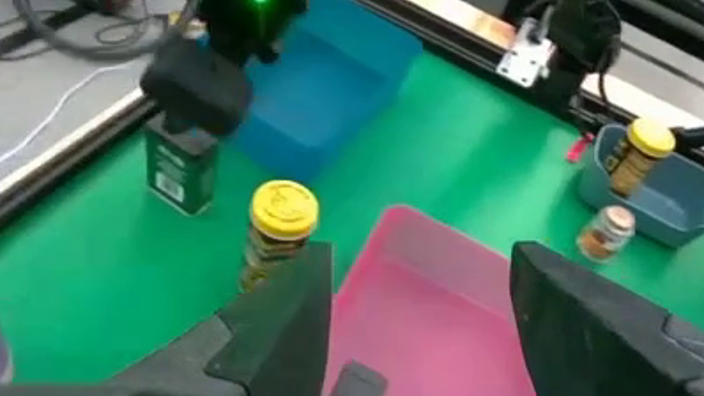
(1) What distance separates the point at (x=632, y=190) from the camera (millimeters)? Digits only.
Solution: 643
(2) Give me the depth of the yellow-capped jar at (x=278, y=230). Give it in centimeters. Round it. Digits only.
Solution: 42
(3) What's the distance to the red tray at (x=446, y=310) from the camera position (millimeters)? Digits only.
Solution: 531
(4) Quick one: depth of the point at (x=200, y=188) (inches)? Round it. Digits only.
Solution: 20
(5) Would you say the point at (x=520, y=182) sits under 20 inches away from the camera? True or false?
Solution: false
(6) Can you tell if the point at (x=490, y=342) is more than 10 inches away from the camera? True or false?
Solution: true
